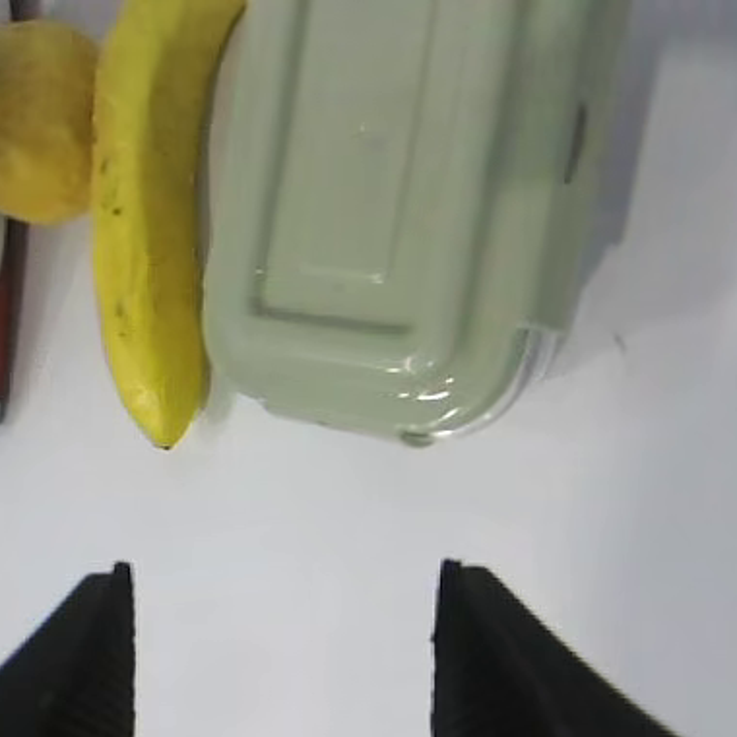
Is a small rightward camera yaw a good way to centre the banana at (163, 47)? no
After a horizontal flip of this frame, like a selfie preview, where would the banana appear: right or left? right
